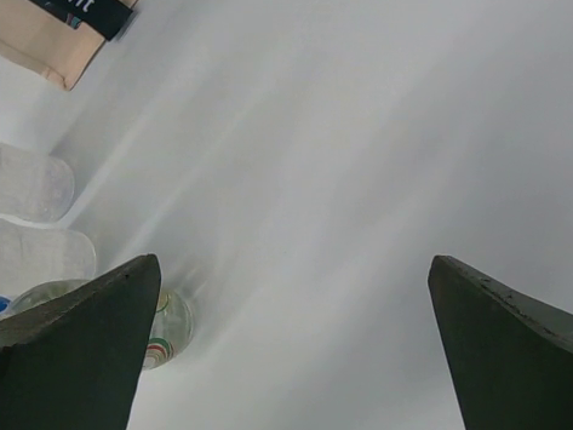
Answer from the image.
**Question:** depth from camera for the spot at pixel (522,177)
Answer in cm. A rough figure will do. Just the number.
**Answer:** 30

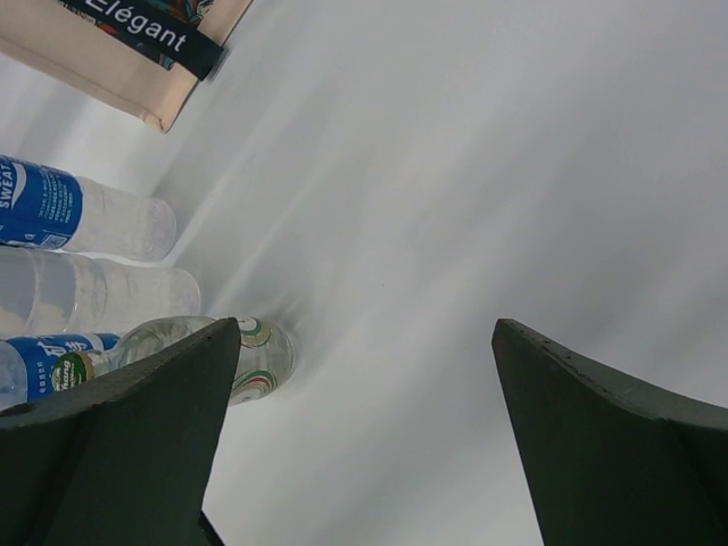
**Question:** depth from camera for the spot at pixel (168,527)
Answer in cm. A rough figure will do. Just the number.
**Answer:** 10

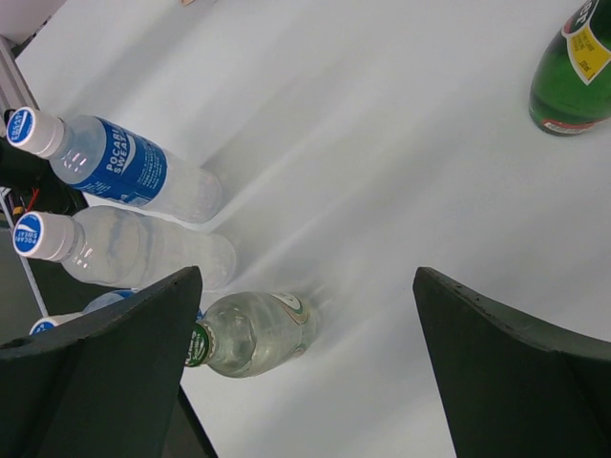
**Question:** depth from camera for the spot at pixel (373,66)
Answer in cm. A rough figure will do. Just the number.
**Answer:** 40

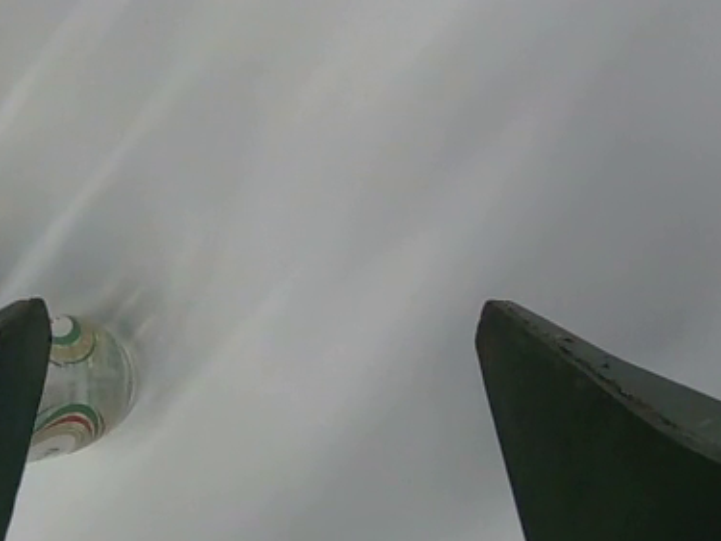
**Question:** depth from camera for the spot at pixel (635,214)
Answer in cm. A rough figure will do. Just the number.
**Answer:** 30

